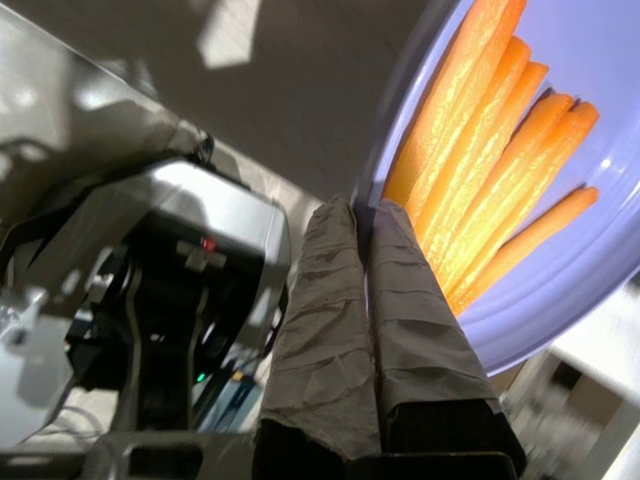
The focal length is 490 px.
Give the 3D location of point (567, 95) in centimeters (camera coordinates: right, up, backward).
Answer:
(9.4, 5.5, -18.5)

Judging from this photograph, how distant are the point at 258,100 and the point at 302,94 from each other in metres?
0.021

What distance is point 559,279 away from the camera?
239mm

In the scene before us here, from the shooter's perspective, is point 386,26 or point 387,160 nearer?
point 387,160

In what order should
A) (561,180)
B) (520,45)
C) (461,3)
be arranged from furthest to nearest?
(561,180)
(520,45)
(461,3)

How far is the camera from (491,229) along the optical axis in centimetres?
18.6

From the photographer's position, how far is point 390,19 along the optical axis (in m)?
0.222

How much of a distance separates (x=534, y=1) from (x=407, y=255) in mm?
102

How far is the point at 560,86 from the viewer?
18.4 centimetres

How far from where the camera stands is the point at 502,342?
0.751ft

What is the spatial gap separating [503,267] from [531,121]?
0.201ft

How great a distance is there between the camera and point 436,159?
15.0 cm

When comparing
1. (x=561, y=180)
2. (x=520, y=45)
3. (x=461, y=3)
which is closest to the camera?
(x=461, y=3)

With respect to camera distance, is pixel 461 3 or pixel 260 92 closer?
pixel 461 3

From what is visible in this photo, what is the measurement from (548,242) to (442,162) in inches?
4.11

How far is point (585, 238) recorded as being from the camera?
23.5 centimetres

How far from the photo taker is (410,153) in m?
0.144

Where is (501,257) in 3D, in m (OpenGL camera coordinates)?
(0.076, -0.007, -0.204)

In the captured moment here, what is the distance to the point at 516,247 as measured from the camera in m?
0.208

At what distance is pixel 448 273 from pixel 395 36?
4.62 inches

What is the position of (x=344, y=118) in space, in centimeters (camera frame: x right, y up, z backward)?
(1.2, 5.8, -23.3)

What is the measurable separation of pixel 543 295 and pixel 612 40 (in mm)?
117
